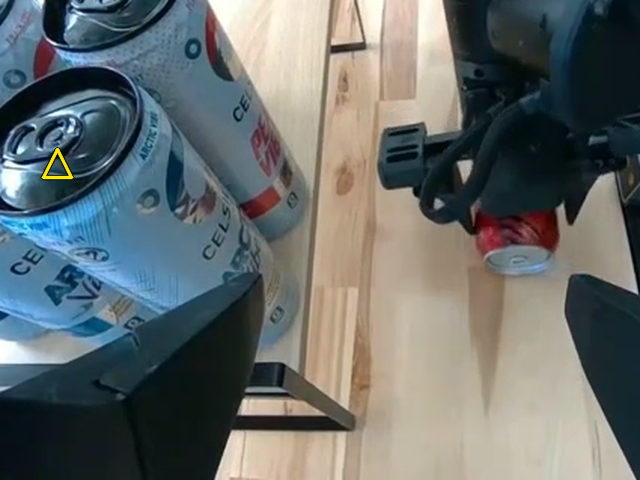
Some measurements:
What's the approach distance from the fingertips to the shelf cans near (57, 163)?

about 3.5 cm

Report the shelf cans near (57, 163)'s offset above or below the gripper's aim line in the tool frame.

up 2.2 cm

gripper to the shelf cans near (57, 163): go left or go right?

left

